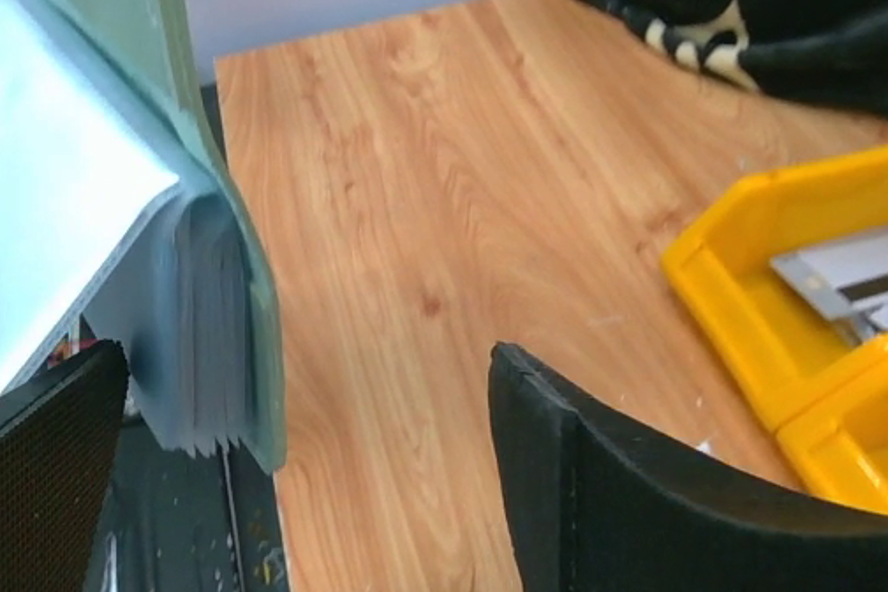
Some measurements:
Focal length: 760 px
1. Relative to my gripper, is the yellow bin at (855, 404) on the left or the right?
right
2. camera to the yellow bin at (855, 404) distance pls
33.5 cm
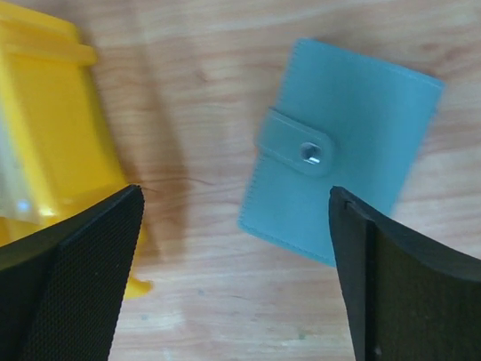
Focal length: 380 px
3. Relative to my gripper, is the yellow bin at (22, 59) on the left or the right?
left
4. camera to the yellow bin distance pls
18.6 cm
